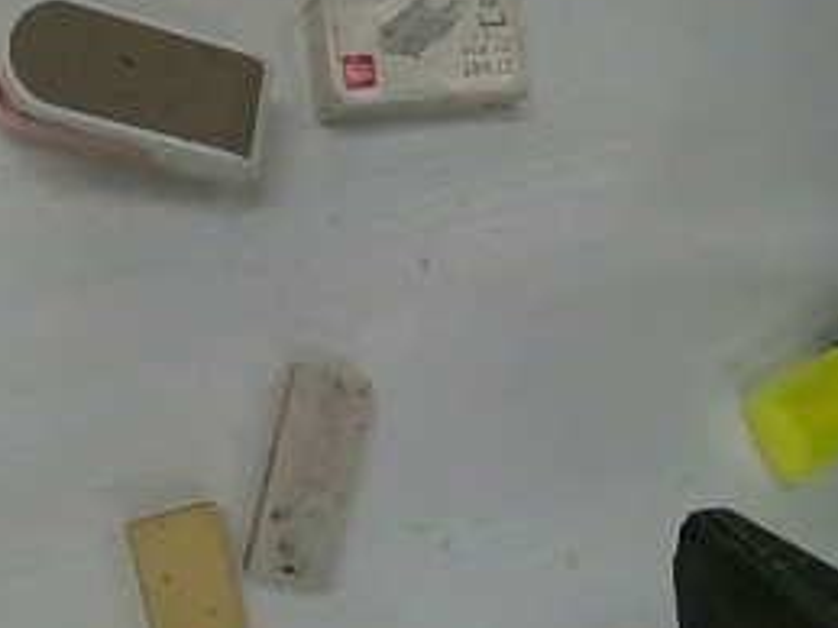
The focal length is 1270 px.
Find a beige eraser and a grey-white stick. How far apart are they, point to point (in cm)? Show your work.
Beige eraser: at (182, 577), depth ~ 29.9 cm
Grey-white stick: at (312, 471), depth ~ 30.9 cm
Difference across the image ~ 3.9 cm
Depth difference = 30.9 - 29.9 = 1.0 cm
Total distance = sqrt(difference across the image**2 + depth difference**2) = sqrt(3.9**2 + 1.0**2) = 4.0 cm
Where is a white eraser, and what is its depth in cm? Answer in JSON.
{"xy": [419, 53], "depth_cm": 31.6}
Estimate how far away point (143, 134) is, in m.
0.28
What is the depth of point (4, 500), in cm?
30.1
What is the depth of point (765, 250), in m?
0.36
